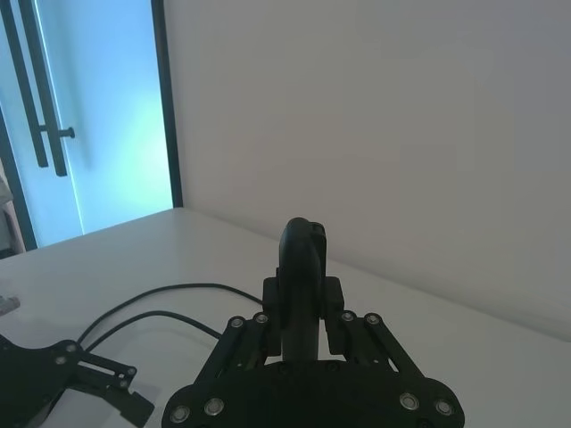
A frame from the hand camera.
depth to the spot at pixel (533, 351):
15.7 in
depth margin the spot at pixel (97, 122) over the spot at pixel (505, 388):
27.9 in
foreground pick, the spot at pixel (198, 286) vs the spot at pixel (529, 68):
the spot at pixel (529, 68)
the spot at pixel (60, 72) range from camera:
43.9 in
